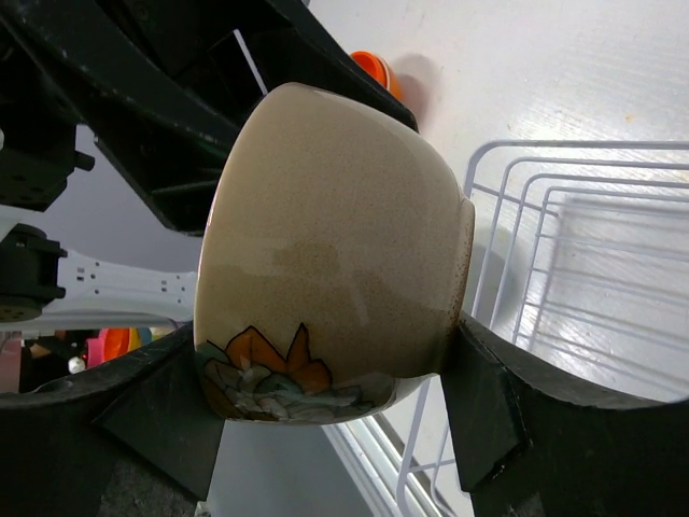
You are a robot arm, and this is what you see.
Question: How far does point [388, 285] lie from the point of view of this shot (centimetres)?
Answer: 10 cm from the camera.

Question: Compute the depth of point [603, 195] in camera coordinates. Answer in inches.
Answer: 14 in from the camera.

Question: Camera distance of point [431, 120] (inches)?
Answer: Somewhere near 20 in.

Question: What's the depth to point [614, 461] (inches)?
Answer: About 2 in.

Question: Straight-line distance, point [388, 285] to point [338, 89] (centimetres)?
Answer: Close to 10 cm.

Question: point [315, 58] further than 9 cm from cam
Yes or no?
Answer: yes

